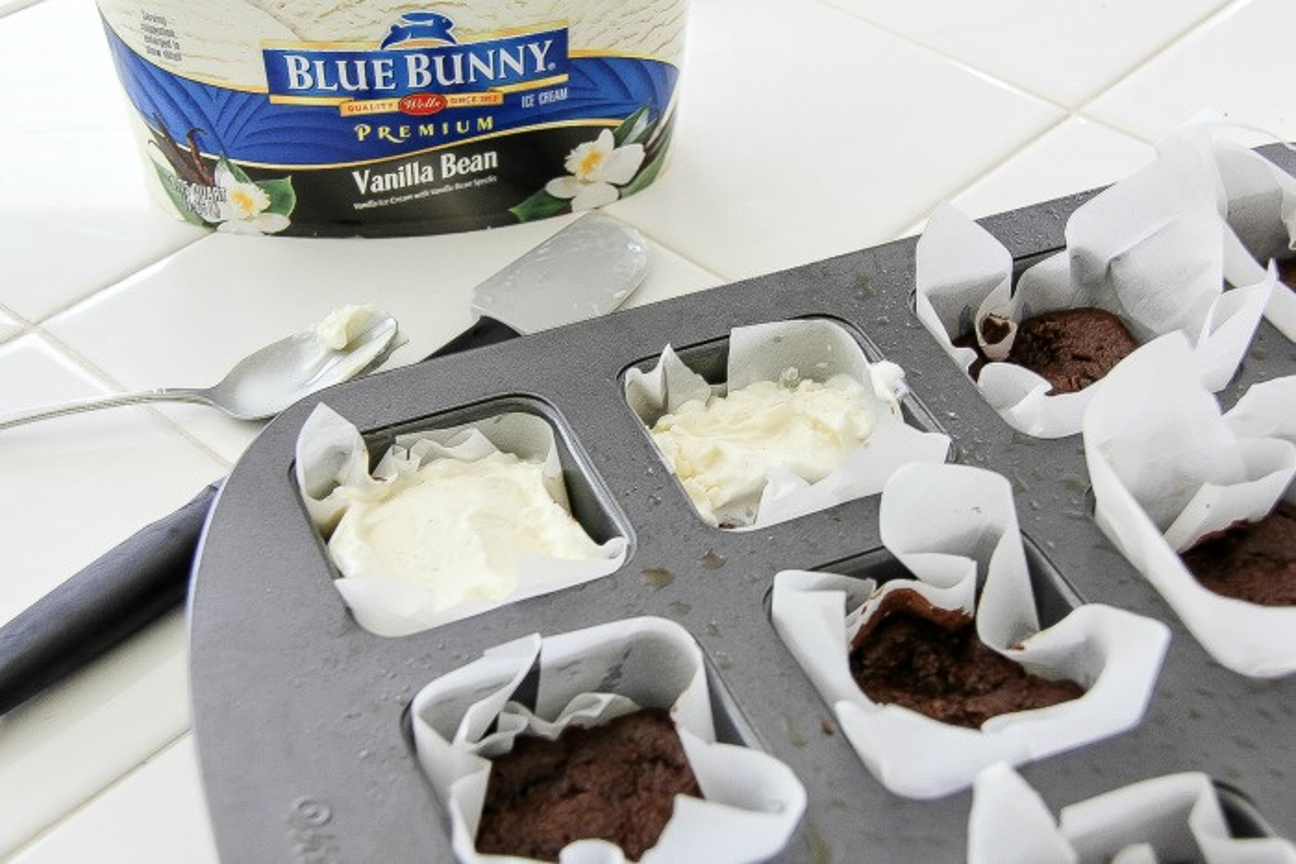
Query: Could you tell me the width of the parchment paper liner at 950,572?
a. 20.8 cm b. 8.5 cm c. 13.3 cm d. 5.4 cm
Result: b. 8.5 cm
Query: Report the longest visible dimension of the chocolate brownie at 943,666.
a. 2.1 cm b. 3.3 cm c. 5.2 cm
Result: c. 5.2 cm
Query: What is the length of the vanilla ice cream scoop at 460,528 at its widest or tallest, whichever is longer?
a. 6.0 cm b. 30.4 cm c. 17.7 cm d. 10.3 cm
Result: a. 6.0 cm
